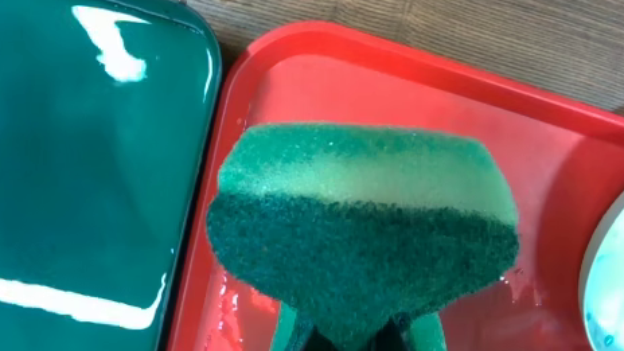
### Please determine how far apart the spot at column 478, row 94 and the spot at column 230, row 322 are. [cm] Digits only.
19.5

### Does the camera see the spot at column 206, row 97 at a greater distance than the green sponge at column 363, row 223?
Yes.

### The spot at column 230, row 322 — depth in cm? Digits only.
26.4

